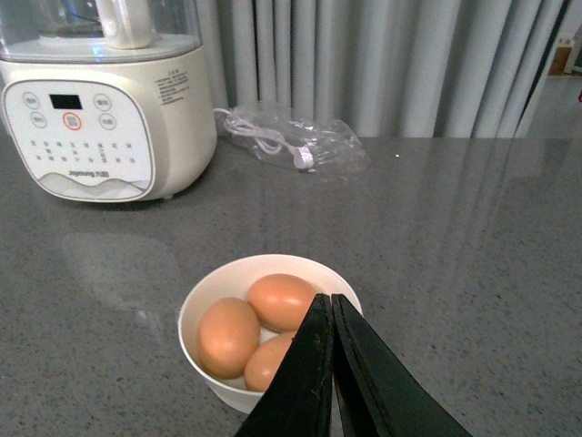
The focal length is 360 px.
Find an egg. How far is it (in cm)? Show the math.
Position in the image: (229, 330)
Endpoints: (228, 298), (228, 378)
Apparent size = 378 - 298 = 80 px
Real size ~ 5.1 cm
Depth = focal length * real size / apparent size = 360 * 5.1 / 80 = 22.9 cm
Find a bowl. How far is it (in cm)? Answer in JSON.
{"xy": [231, 279], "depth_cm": 27.0}
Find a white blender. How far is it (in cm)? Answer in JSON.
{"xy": [107, 105], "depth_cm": 34.9}
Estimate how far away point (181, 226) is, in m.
0.405
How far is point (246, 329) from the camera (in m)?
0.231
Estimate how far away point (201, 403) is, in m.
0.230
